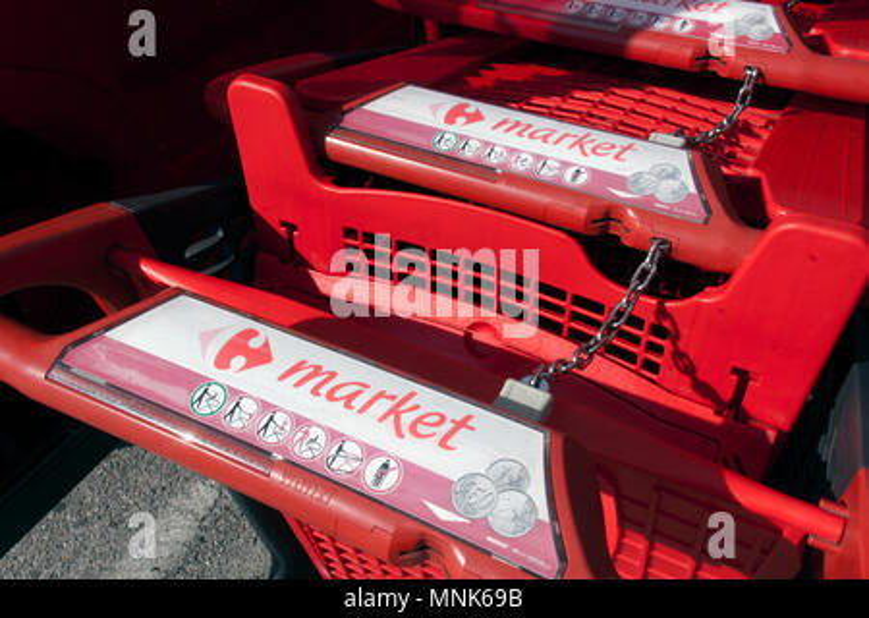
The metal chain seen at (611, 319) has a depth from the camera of 73 cm.
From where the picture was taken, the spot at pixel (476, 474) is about 60 cm away.
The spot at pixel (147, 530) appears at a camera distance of 97 cm.
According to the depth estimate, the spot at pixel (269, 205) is 95 cm from the camera.
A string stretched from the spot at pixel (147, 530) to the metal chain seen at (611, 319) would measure 55 cm.
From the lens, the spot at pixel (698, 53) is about 99 cm away.
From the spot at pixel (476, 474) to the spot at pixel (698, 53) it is 60 cm.
